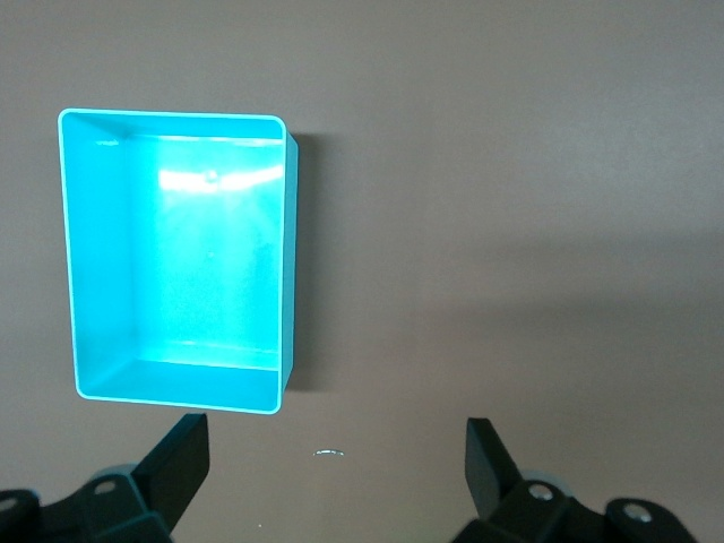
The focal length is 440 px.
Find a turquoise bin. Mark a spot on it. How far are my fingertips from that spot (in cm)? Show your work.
Where the fingertips would meet: at (338, 442), depth: about 16.4 cm
Turquoise bin: at (179, 200), depth: about 56.0 cm
Forward = object depth - fingertip depth = 56.0 - 16.4 = 39.6 cm
Right of the fingertips: about -22.8 cm
Down from the fingertips: about -15.9 cm
Total distance = sqrt(forward^2 + right^2 + down^2) = sqrt(39.6^2 + (-22.8)^2 + (-15.9)^2) = 48.4 cm
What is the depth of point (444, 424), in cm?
58.4
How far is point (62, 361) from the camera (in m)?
0.602
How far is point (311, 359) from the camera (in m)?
0.581
